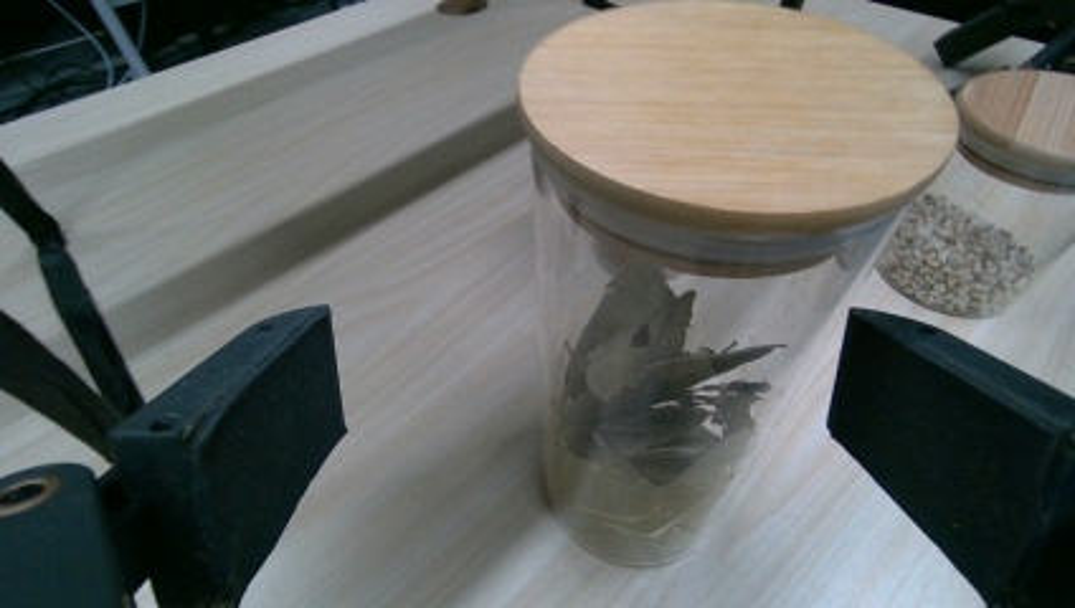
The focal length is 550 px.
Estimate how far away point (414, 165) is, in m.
0.346
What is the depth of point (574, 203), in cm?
8.5
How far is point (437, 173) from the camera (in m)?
0.340
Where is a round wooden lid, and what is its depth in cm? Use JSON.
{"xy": [736, 120], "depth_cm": 8.1}
